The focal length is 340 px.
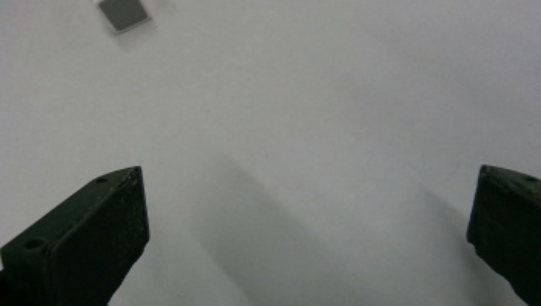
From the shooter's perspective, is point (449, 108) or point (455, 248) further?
point (449, 108)

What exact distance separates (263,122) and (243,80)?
23mm

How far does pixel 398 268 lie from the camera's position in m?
0.102

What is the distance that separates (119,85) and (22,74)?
5.4cm

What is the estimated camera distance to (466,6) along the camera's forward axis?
142mm

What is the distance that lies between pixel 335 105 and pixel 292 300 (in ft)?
0.237

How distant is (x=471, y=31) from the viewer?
13.6 centimetres

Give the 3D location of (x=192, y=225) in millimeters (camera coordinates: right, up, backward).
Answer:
(-27, -25, -118)

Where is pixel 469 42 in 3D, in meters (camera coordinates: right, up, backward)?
(0.081, 0.045, -0.134)

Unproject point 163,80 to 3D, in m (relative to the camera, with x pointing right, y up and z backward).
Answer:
(-0.047, 0.032, -0.148)

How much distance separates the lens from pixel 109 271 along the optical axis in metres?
0.071

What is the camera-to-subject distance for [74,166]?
135 millimetres

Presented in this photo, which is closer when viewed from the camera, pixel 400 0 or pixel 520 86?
pixel 520 86

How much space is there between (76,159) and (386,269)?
125 mm

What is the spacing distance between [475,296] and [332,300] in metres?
0.041

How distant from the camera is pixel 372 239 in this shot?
107 millimetres

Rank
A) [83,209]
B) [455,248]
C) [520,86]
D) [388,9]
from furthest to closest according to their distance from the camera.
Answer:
[388,9], [520,86], [455,248], [83,209]

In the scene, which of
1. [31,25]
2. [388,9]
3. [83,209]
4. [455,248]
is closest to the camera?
[83,209]

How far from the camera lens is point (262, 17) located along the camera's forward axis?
0.156 m

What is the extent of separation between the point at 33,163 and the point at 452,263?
16.1cm

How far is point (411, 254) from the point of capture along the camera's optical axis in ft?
0.339

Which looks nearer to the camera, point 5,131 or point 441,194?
point 441,194

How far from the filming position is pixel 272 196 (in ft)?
0.387
